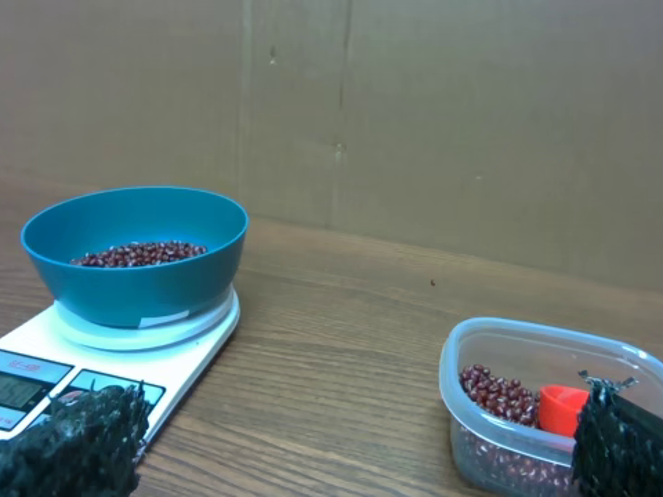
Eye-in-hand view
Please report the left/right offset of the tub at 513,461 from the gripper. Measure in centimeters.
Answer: 8.4 cm to the right
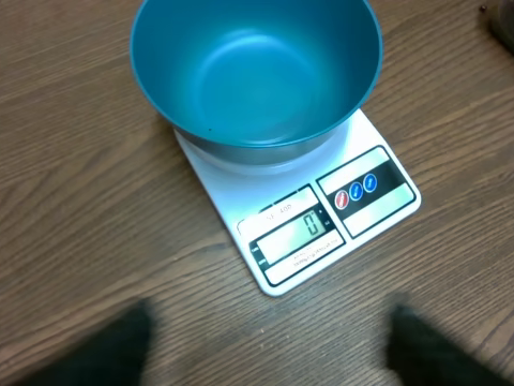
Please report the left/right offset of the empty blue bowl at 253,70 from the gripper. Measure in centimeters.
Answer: 2.0 cm to the left
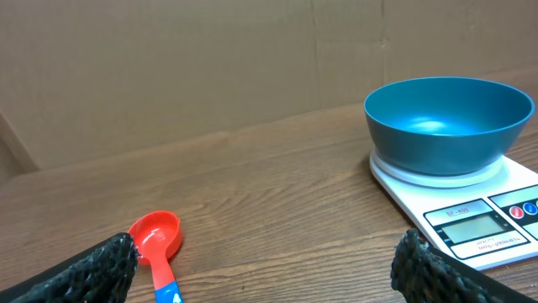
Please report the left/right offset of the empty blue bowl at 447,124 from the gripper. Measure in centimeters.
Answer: 24.5 cm to the right
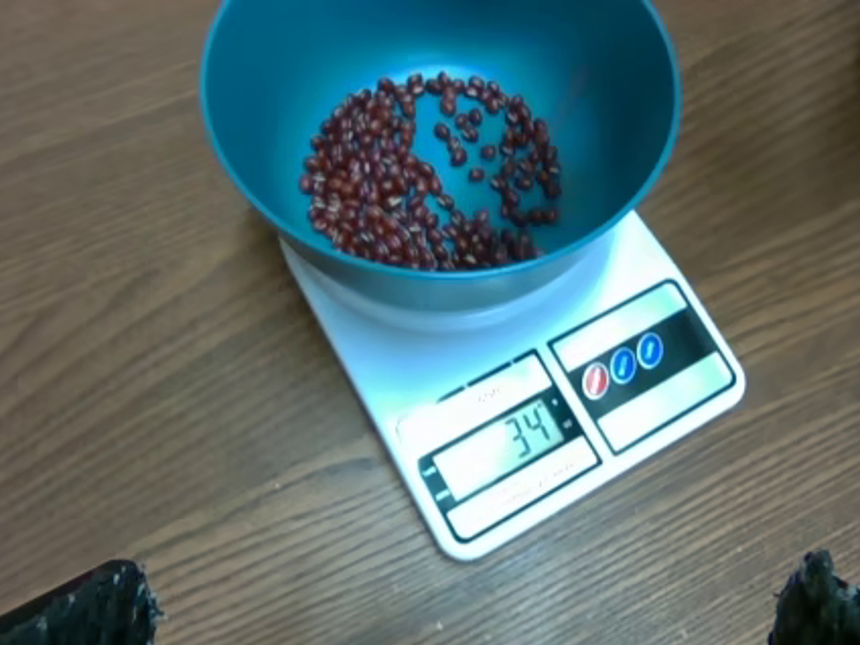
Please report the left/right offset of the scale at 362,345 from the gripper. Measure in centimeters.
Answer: 4.7 cm to the left
